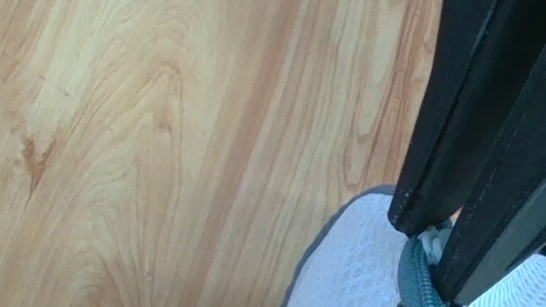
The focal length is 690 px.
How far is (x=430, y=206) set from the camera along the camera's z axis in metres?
0.134

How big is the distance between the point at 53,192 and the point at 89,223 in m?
0.019

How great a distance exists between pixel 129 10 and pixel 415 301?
9.68 inches

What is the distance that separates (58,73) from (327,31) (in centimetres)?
12.0

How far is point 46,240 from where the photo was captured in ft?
0.989

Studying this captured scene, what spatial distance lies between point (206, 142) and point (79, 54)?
2.60 inches

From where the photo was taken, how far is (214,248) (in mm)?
303

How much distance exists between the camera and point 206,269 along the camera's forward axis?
0.300m

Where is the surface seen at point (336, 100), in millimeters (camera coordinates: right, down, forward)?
(31, -25, 331)

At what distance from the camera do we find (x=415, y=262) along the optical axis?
0.141 metres

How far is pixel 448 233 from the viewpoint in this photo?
143mm

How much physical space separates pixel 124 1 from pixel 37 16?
0.036 meters

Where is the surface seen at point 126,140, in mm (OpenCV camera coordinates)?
(-60, -4, 318)

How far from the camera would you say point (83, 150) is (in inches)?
12.44

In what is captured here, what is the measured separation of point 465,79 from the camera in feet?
0.364

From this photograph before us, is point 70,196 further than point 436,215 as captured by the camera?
Yes

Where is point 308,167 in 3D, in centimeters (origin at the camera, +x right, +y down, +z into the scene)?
(1.7, 0.6, 31.9)

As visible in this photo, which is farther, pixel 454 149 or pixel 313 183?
pixel 313 183

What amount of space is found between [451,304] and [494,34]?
5.7cm

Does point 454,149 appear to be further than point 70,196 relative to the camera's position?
No

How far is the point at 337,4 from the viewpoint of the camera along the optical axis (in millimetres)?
350
